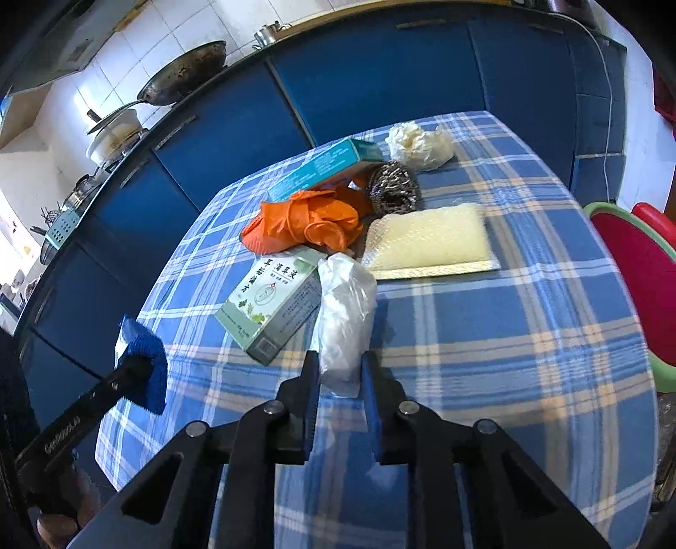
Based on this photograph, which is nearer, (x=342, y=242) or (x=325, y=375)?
(x=325, y=375)

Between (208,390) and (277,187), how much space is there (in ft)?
0.569

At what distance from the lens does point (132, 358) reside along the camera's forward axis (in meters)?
0.135

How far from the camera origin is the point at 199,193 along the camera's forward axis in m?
0.611

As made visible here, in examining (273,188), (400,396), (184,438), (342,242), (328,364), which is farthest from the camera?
(273,188)

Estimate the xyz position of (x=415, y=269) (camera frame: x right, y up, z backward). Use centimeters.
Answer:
(4.8, 1.5, -15.9)

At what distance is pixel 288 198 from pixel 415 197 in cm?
9.9

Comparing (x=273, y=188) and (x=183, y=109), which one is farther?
(x=183, y=109)

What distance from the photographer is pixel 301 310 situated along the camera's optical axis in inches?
6.91

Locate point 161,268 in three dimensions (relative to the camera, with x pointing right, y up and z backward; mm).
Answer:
(-662, 90, -799)

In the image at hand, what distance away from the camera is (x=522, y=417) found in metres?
0.092

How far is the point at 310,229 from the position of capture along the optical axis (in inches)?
6.45

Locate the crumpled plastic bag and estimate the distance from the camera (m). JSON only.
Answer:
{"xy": [344, 313], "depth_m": 0.125}

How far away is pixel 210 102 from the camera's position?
0.428m

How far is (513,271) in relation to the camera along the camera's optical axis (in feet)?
0.454

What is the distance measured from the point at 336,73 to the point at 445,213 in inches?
19.66

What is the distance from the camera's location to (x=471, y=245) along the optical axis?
0.142 meters

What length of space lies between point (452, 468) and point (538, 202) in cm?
21.1
